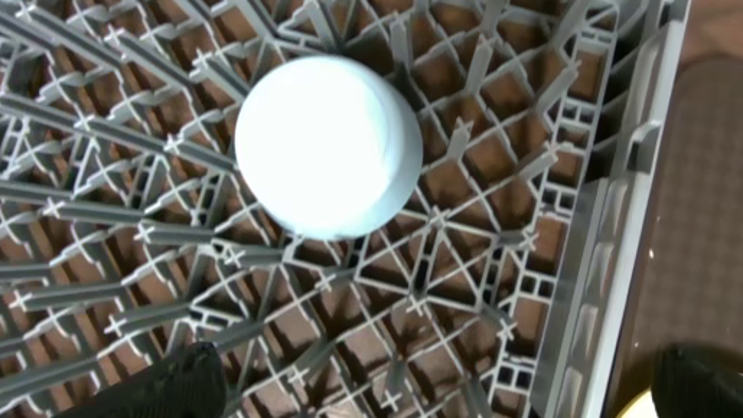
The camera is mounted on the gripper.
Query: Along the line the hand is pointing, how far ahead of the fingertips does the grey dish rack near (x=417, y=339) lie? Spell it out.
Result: one hundred ninety-seven millimetres
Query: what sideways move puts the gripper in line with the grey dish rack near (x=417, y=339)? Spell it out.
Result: left: twelve millimetres
